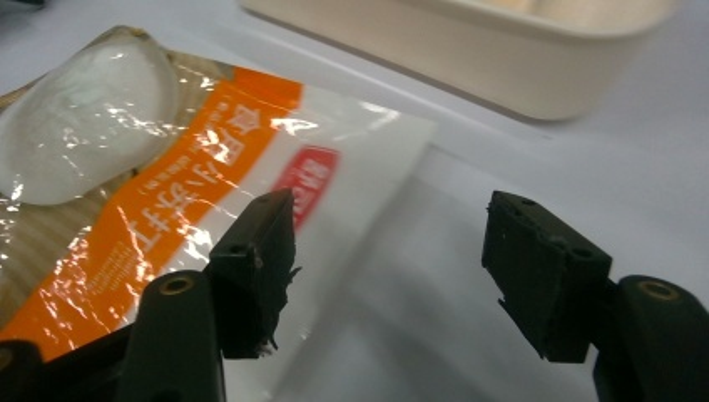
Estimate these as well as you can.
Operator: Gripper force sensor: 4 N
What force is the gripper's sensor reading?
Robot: 4 N
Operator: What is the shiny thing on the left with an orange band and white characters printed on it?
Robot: A plastic food packet
Operator: Which is the closer of the two, the spot at pixel (72, 47) or the spot at pixel (448, 56)? Tell me briefly.
Robot: It looks like the spot at pixel (448, 56) is nearer.
Operator: What's the distance to the packet near (168, 183) from the camera position in millimetres? Tell me briefly.
Robot: Approximately 152 mm.
Operator: Estimate how far from the lens the spot at pixel (308, 193) is. Measure in millimetres. Tell me briefly.
Robot: Roughly 147 mm.
Operator: What depth would a depth sensor at the camera report for the spot at pixel (398, 215) in millimetres? Tell me briefly.
Robot: Around 152 mm.
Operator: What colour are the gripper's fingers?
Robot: Black
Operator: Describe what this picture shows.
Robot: Two black gripper fingers are open above a white surface, with a shiny printed plastic packet on the left and part of a cream-coloured container at the top.
